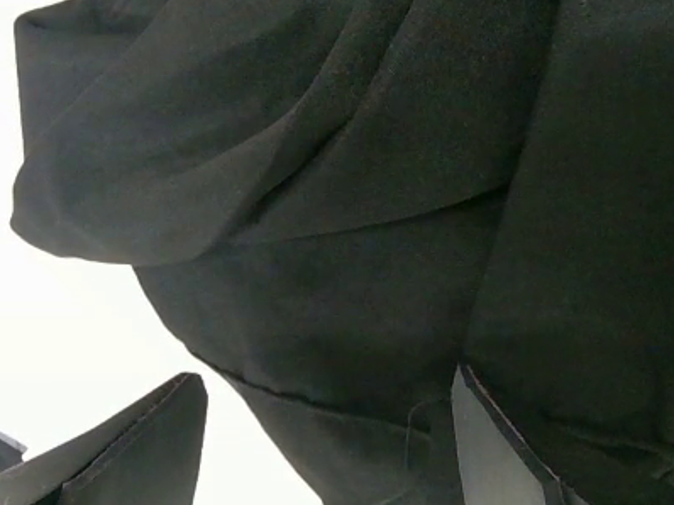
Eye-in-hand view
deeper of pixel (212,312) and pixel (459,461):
pixel (212,312)
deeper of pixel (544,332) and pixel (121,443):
pixel (544,332)
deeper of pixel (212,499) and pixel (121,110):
pixel (212,499)
